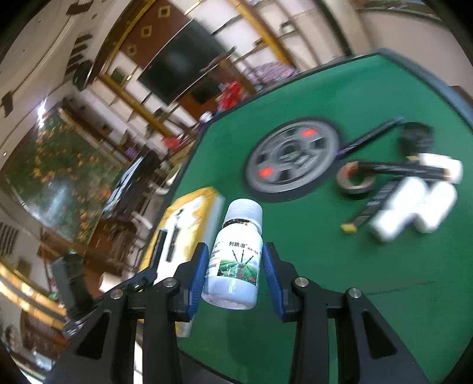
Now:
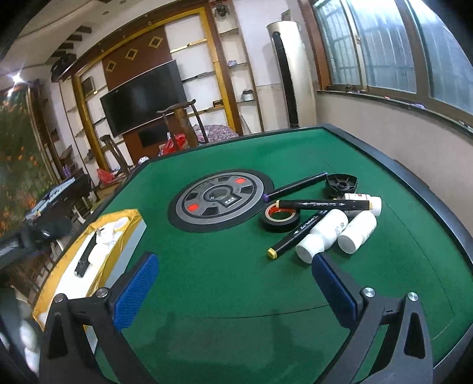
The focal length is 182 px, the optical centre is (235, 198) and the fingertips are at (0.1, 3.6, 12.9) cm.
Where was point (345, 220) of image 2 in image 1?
[423, 189]
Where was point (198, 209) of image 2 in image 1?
[272, 174]
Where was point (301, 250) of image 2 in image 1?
[377, 229]
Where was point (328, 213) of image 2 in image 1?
[405, 180]
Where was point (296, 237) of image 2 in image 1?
[373, 210]
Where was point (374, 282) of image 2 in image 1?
[450, 269]
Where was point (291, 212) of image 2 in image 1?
[367, 175]
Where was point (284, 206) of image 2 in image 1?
[359, 168]
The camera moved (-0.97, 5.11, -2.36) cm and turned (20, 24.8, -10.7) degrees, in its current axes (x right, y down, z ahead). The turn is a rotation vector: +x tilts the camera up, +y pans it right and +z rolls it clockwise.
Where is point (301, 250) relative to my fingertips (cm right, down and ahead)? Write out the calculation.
In image 1: (377, 229)
Lens distortion: too large to triangulate
Estimated depth ≈ 19.8 cm
Right of the camera ≈ 7.7 cm
Down from the camera ≈ 6.1 cm
From the fingertips = (right, down, depth) − fingertips = (7.7, 6.1, 19.8) − (0.1, 3.6, 12.9) = (7.6, 2.5, 6.9) cm
Between the fingers? no
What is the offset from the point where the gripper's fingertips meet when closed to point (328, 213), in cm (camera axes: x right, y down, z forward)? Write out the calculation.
In image 1: (405, 180)
Lens distortion: noticeable, but triangulation still works here
With the camera's turn undone = (405, 180) rotated by (-20, -24.8, 10.7) degrees = (294, 261)
Disparity in y = 261 − 213 = 48 px
Pixels from centre = 261 − 198 = 63 px
Depth = (focal length × move down − pixels from centre × move ahead) / disparity = (182 × 5.11 − 63 × (-2.36)) / 48 = (930.02 − (-148.68)) / 48 = 1078.7 / 48 = 22.5 cm
Right of the camera ≈ 12.7 cm
Down from the camera ≈ 2.0 cm
From the fingertips = (right, down, depth) − fingertips = (12.7, 2.0, 22.5) − (0.1, 3.6, 12.9) = (12.6, -1.6, 9.6) cm
Between the fingers? no
